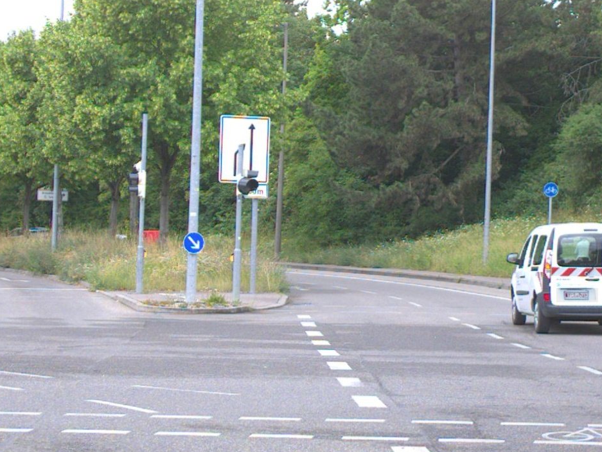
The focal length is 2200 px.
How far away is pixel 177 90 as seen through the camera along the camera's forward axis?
202 feet

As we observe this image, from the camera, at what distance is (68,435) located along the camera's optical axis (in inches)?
630

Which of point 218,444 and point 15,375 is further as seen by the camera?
point 15,375

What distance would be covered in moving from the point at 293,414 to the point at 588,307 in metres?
17.1

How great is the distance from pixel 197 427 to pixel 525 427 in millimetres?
2655

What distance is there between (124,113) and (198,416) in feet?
140

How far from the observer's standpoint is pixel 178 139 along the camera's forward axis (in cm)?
6361

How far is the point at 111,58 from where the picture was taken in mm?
61128

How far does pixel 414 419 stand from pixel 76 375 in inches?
247

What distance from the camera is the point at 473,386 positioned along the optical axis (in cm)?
2250

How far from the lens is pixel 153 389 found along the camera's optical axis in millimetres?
21370

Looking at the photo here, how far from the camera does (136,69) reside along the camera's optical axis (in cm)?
6163

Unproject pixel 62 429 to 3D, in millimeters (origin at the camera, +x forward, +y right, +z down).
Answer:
(16649, -1808, 1531)

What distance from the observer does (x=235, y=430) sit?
55.0 ft

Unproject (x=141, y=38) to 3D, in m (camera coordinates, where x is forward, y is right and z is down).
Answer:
(63.09, -4.58, -5.34)

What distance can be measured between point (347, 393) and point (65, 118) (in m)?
50.8

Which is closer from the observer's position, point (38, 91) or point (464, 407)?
point (464, 407)

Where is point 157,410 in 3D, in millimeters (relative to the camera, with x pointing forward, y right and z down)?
(18745, -1221, 1559)

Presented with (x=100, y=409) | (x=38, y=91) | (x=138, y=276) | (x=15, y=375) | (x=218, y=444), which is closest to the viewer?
(x=218, y=444)

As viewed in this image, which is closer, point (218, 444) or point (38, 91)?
point (218, 444)

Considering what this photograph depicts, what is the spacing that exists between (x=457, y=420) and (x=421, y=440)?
2051mm

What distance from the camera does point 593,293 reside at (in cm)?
3476

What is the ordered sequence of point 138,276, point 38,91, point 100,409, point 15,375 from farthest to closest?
point 38,91, point 138,276, point 15,375, point 100,409
